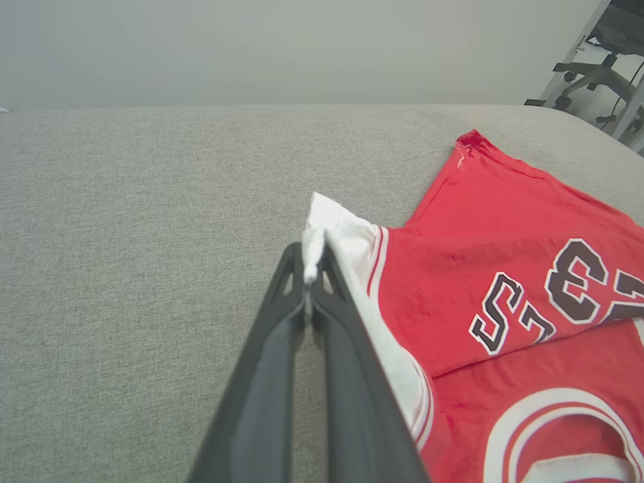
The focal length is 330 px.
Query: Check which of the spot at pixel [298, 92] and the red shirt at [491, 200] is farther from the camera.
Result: the spot at pixel [298, 92]
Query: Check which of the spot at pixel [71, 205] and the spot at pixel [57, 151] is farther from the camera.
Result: the spot at pixel [57, 151]
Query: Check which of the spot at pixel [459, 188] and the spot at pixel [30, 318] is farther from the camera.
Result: the spot at pixel [459, 188]
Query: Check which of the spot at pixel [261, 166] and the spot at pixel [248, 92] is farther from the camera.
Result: the spot at pixel [248, 92]
